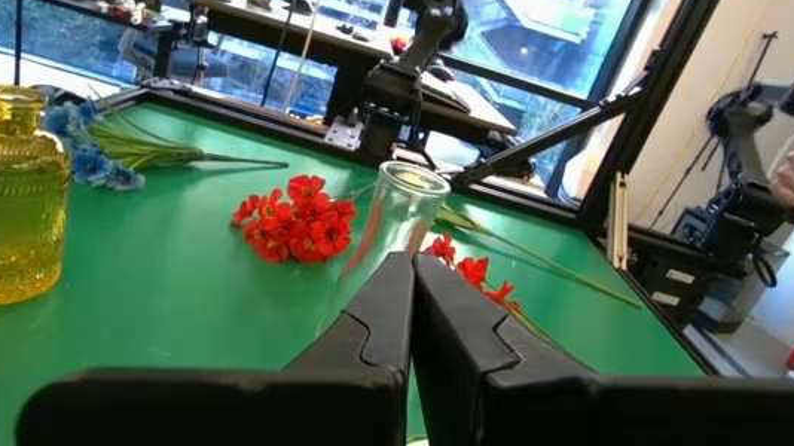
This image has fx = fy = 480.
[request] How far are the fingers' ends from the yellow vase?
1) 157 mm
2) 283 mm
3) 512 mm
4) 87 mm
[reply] 2) 283 mm
